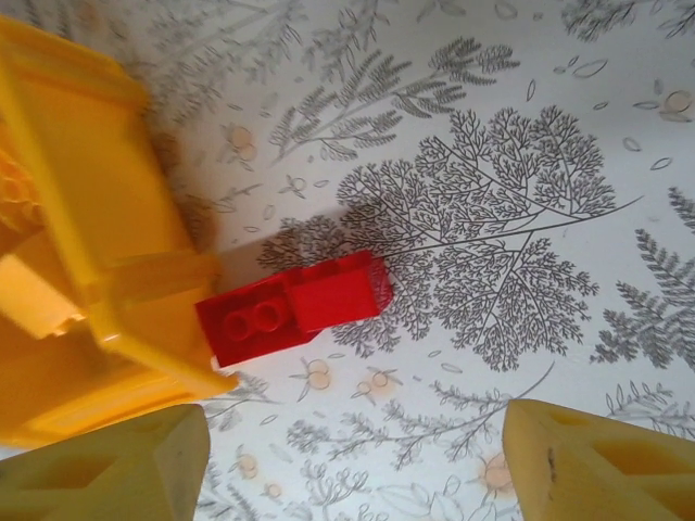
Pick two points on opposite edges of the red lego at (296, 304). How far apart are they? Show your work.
Actual span: about 3.1 cm
Opposite edges: (285, 271), (308, 340)
Apparent span = sqrt((308 - 285)^2 + (340 - 271)^2) = 73 px
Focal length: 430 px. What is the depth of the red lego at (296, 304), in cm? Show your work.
Distance from the camera = focal length * actual span / apparent span = 430 * 3.1 / 73 = 18.3 cm
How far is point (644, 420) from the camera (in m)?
0.167
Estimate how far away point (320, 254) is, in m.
0.196
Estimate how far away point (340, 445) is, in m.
0.207
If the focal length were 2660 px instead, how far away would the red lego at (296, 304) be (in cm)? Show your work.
Distance from the camera = focal length * actual span / apparent span = 2660 * 3.1 / 73 = 113.0 cm
